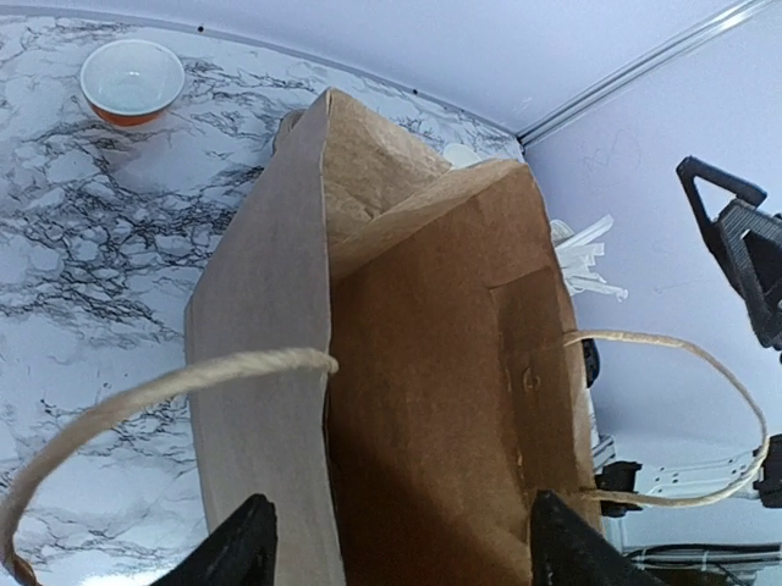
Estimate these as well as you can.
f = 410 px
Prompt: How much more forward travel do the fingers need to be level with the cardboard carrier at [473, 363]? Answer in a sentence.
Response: The axial distance from the jaws to the cardboard carrier at [473, 363] is 5.0 inches.

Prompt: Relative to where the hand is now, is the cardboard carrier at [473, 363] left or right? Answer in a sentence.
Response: Measured against the claw, the cardboard carrier at [473, 363] lies right.

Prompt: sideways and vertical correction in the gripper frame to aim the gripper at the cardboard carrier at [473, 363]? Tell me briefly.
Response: Move 1.6 inches to the right and 1.5 inches down.

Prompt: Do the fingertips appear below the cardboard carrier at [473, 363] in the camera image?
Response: Yes.

